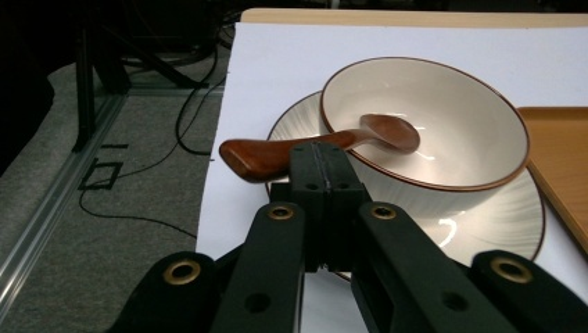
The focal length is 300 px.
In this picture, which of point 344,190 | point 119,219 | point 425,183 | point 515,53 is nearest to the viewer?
point 344,190

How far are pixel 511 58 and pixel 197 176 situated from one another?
0.924 meters

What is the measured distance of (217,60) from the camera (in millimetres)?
1525

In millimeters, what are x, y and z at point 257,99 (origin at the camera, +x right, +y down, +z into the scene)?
(-36, -66, 295)

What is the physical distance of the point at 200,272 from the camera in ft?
0.193

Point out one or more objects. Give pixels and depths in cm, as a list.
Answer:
- spoon [388, 132]: 20.3 cm
- bowl [450, 139]: 21.1 cm

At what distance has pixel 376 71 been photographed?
0.209 metres

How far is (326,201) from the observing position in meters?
0.085

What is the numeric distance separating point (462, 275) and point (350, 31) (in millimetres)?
386

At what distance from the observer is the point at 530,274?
5.8 cm

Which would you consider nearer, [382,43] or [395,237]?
[395,237]

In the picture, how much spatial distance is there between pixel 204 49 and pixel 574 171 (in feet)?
5.195

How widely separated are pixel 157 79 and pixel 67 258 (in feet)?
2.805

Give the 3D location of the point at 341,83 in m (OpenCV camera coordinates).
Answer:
(0.032, -0.055, 0.200)

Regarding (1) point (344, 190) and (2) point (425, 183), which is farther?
(2) point (425, 183)

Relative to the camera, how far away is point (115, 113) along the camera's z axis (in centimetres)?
123.6

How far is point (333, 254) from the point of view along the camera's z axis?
0.087 m

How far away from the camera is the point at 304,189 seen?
0.276 ft
